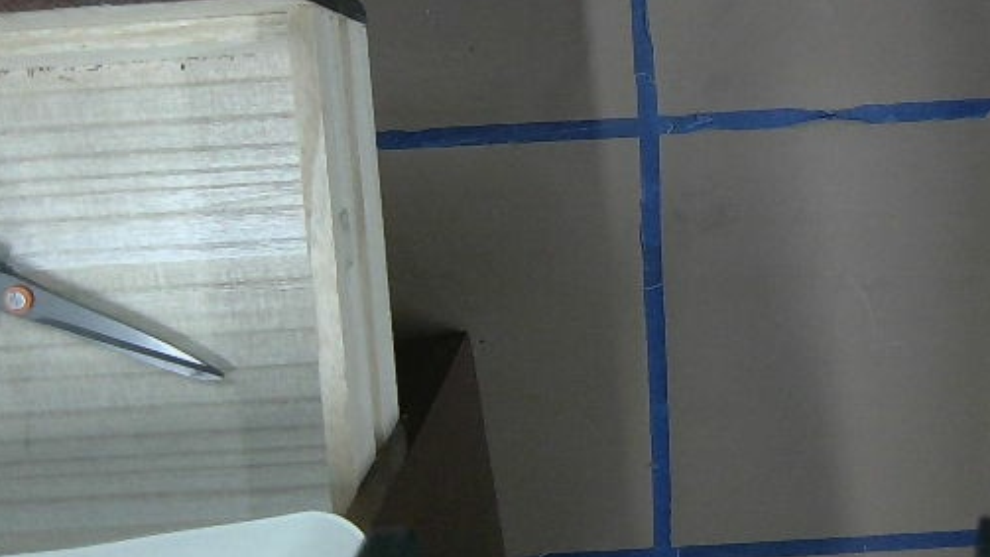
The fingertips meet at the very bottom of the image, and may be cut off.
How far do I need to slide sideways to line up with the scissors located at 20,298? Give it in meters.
0.241 meters left
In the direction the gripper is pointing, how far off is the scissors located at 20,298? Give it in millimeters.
Roughly 187 millimeters
